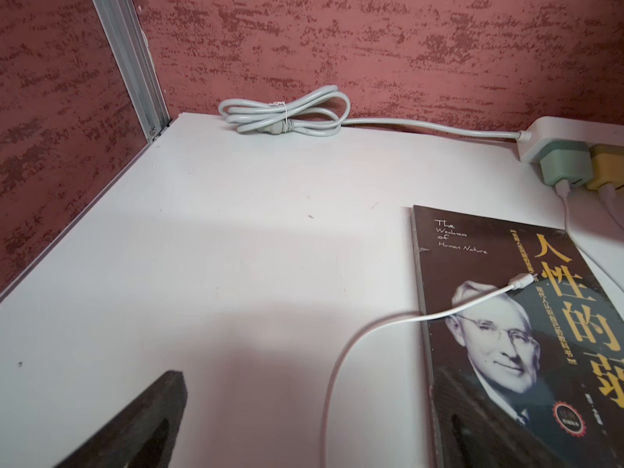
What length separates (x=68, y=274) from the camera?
0.695 feet

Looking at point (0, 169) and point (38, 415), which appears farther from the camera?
point (0, 169)

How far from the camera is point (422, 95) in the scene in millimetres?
387

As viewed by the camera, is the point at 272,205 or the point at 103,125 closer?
the point at 272,205

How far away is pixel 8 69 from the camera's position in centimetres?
23.8

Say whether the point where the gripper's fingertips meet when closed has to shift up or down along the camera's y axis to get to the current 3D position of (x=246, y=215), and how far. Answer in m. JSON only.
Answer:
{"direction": "up", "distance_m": 0.068}

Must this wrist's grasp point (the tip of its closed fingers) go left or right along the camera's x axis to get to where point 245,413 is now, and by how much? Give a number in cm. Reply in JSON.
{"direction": "left", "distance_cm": 3.9}

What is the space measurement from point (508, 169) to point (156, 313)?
16.98 inches

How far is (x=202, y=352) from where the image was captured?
0.178 m

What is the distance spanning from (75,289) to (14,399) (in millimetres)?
72

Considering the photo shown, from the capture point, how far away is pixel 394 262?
23.6 centimetres

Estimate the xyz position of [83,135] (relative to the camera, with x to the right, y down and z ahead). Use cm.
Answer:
(-28.3, -11.5, 32.1)

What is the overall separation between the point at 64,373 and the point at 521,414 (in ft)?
0.909

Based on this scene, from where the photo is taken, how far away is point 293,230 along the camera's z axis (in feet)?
0.845

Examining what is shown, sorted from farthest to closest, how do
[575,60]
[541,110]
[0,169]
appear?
[541,110] > [575,60] > [0,169]

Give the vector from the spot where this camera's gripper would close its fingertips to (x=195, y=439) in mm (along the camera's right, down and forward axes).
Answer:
(-65, 58, 52)

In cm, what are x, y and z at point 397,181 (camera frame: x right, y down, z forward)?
(10.4, -5.9, 32.1)

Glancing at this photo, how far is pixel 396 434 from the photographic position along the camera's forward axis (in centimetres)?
15.2

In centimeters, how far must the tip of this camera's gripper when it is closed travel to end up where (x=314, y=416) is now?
8.0

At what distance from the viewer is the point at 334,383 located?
16.8 cm

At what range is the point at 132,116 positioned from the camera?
0.397 meters

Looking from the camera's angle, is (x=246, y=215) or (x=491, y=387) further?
(x=246, y=215)

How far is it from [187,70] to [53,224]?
0.862ft

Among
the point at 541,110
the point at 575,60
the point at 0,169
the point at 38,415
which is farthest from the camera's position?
the point at 541,110

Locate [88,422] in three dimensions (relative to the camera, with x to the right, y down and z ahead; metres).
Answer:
(-0.128, 0.101, 0.149)

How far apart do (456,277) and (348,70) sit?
0.999 feet

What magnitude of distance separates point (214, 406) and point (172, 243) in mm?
138
